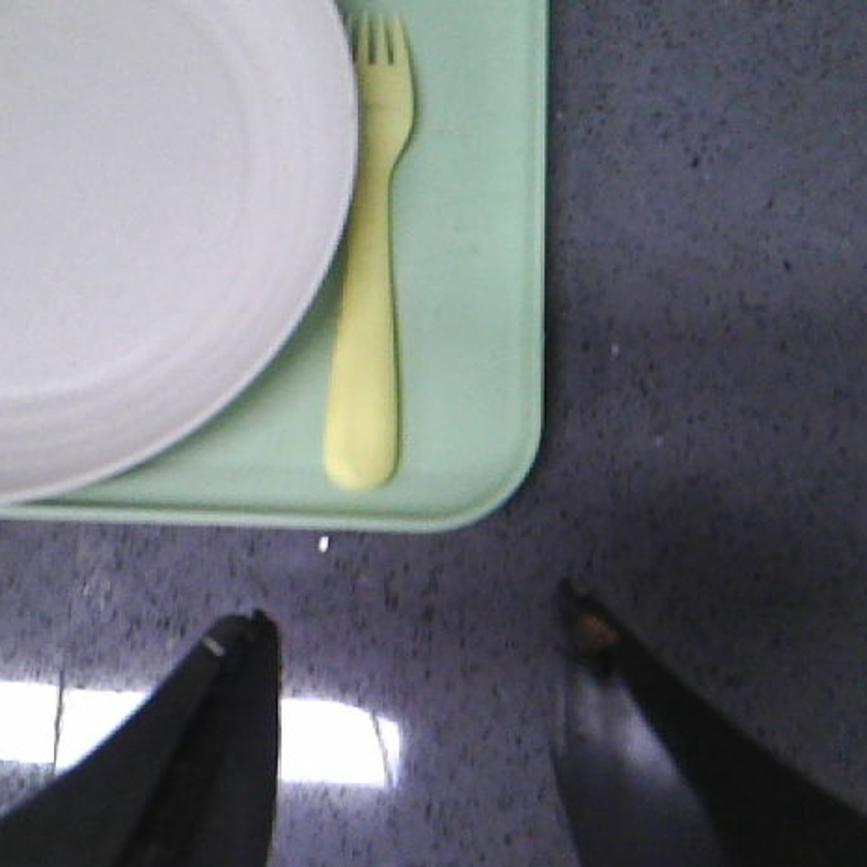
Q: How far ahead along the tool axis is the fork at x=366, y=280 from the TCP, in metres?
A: 0.181 m
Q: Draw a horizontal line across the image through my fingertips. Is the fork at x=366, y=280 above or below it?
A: above
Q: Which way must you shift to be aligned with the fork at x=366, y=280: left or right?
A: left
